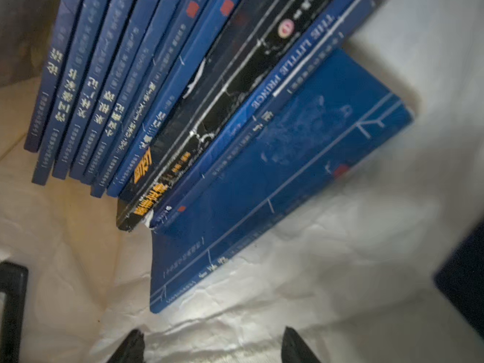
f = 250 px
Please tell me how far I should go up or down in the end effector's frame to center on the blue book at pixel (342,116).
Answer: 7.1 cm up.
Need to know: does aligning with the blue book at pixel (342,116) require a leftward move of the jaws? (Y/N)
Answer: N.
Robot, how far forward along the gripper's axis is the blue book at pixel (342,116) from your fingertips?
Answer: 5.1 cm.
